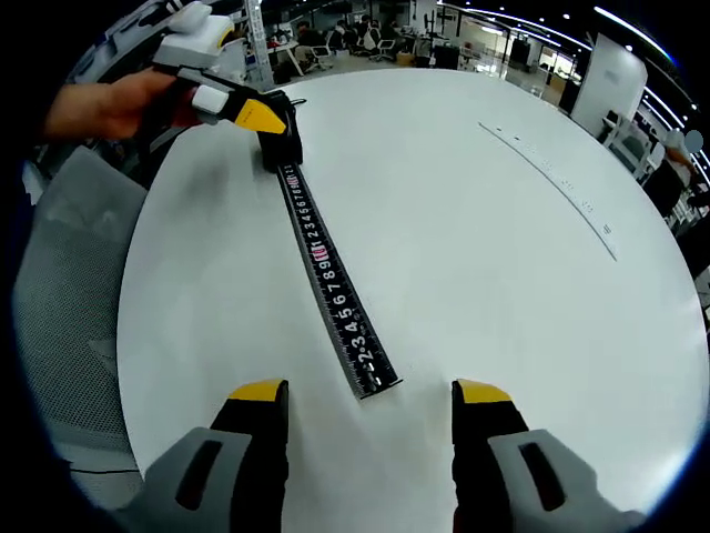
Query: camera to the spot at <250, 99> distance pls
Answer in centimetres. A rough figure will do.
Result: about 16 centimetres
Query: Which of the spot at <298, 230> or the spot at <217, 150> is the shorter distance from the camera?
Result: the spot at <298, 230>
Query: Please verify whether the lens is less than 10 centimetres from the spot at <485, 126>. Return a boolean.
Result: false
